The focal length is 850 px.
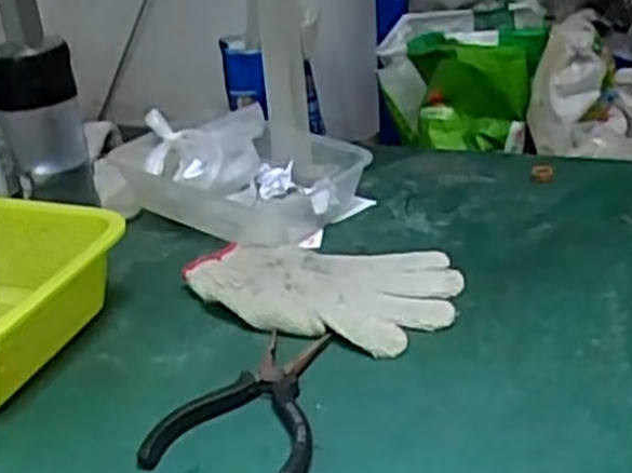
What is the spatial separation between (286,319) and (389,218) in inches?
8.28

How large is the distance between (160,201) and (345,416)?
371 millimetres

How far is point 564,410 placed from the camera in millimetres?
503

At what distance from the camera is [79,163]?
75.1 cm

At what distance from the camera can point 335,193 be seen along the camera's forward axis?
79.7 centimetres

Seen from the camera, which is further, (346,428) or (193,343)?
(193,343)

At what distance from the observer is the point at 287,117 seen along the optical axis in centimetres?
83.7

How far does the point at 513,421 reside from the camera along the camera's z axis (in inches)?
19.66

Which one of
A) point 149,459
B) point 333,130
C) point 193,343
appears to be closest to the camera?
point 149,459

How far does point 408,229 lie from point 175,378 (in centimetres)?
27.0

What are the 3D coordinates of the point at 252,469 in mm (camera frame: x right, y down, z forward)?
(-36, 133, 484)

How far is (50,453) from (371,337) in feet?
0.72

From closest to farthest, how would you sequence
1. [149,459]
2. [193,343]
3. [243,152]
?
[149,459] → [193,343] → [243,152]

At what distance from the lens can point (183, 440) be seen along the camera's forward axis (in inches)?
19.94

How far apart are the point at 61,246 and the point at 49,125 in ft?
0.38

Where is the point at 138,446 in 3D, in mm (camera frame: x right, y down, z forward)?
(-104, 124, 498)

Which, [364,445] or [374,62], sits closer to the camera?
[364,445]

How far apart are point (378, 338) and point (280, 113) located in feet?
1.07

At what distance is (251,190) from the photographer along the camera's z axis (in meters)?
0.82

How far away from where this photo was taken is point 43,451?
511mm

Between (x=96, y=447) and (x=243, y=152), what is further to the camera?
(x=243, y=152)

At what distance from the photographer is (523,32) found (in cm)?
187.5

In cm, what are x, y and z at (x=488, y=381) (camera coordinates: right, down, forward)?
(10.7, 9.0, 53.2)
